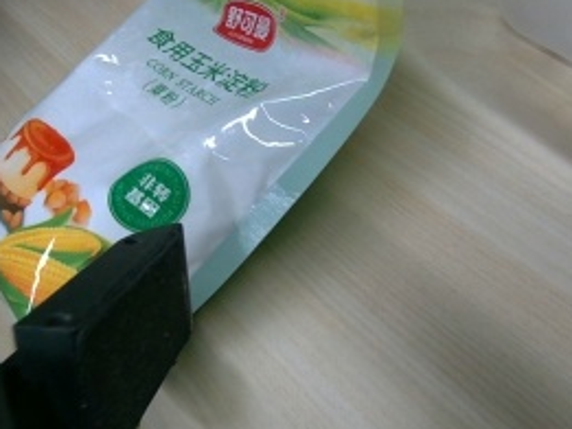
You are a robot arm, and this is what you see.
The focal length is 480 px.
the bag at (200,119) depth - 17.6 centimetres
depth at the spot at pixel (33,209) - 17.5 centimetres
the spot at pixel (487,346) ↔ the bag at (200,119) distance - 12.6 centimetres
